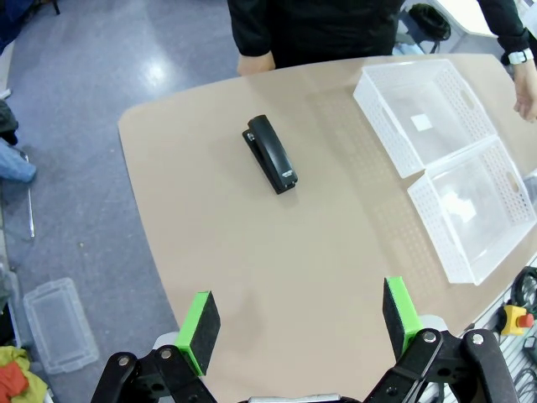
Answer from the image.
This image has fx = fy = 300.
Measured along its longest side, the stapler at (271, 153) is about 117 mm.
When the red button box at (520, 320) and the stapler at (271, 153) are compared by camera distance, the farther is the red button box.
